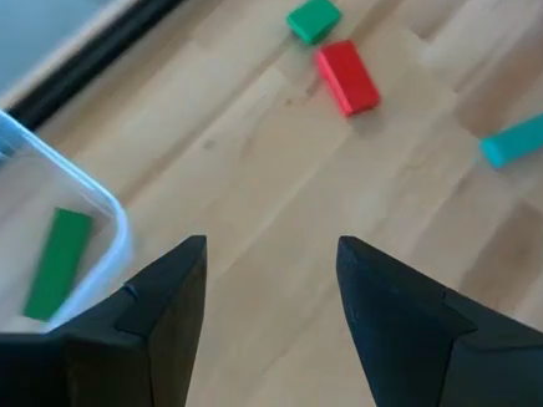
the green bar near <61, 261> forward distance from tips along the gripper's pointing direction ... 15.0 centimetres
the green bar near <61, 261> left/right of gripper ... Left
